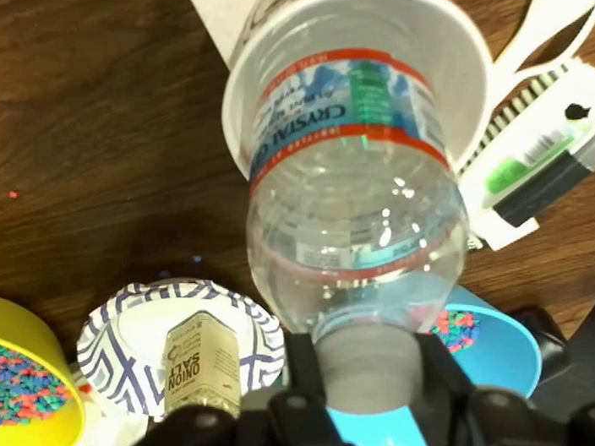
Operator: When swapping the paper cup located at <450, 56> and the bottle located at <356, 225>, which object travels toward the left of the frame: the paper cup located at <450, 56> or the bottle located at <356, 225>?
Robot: The paper cup
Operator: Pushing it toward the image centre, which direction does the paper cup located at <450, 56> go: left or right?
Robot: Left
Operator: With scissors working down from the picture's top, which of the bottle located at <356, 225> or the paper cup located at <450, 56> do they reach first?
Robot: The paper cup
